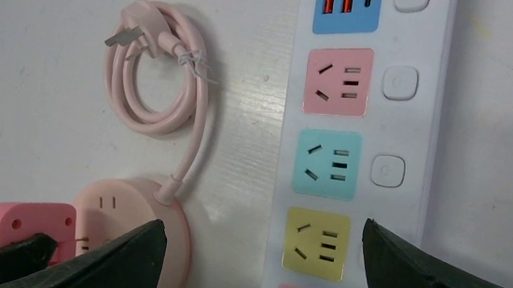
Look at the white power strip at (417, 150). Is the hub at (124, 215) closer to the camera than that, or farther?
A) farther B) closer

A

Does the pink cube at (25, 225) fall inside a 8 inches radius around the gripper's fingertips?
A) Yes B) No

A

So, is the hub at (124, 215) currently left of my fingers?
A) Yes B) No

A

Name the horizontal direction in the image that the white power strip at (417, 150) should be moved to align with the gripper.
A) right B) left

B

